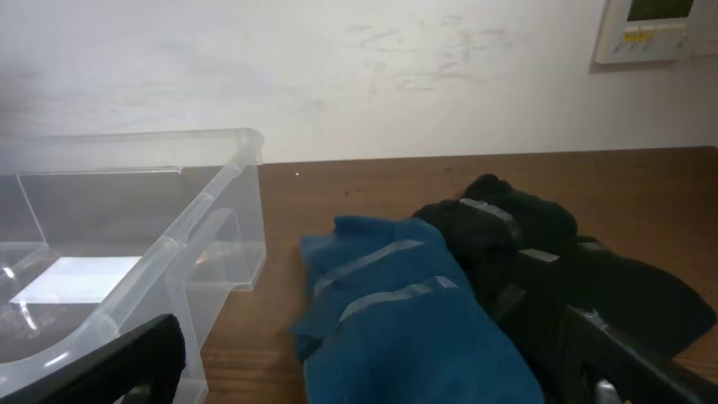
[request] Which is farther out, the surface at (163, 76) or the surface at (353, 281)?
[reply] The more distant is the surface at (163, 76).
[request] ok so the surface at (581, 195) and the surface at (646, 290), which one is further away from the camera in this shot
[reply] The surface at (581, 195), I'd say.
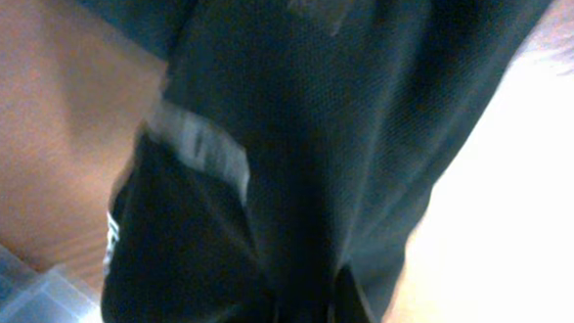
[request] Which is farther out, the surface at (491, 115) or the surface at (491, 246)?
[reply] The more distant is the surface at (491, 246).
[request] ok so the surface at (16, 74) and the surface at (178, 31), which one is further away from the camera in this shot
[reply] The surface at (16, 74), I'd say.
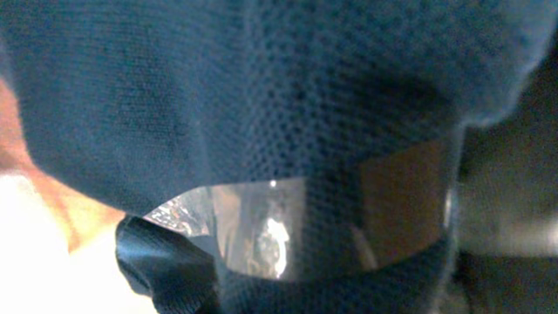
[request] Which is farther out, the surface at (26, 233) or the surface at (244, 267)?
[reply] The more distant is the surface at (26, 233).
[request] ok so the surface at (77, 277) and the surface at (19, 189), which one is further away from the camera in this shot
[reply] The surface at (77, 277), I'd say.
